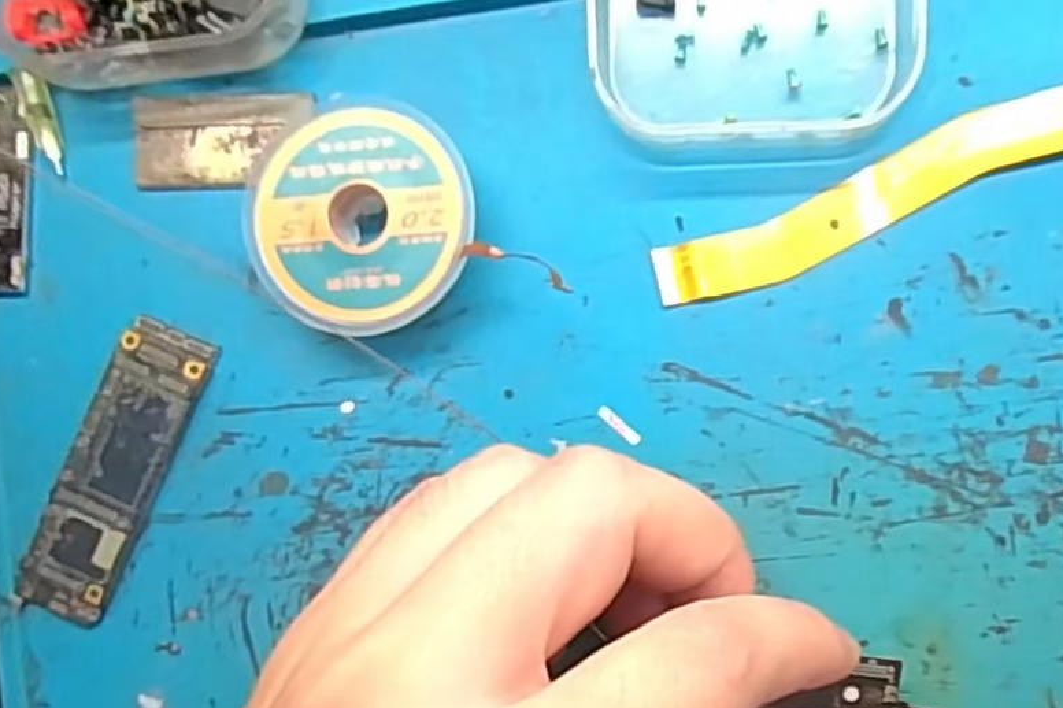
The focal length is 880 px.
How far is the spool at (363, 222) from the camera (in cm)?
17.8
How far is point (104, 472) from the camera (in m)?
0.181
